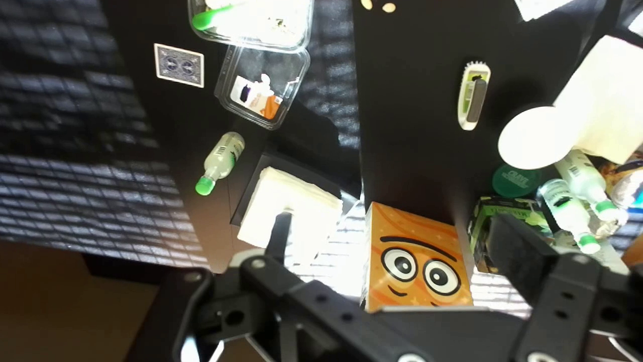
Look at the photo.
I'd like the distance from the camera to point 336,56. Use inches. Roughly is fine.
Looks like 25 inches.
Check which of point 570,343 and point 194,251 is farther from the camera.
That's point 194,251.
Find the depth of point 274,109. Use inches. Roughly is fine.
About 28 inches from the camera.
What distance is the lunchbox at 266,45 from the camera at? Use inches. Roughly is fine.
The lunchbox at 266,45 sits about 23 inches away.
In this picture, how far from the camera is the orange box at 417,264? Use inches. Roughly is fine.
Around 28 inches.
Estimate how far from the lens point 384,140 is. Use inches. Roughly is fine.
Depth: 28 inches.
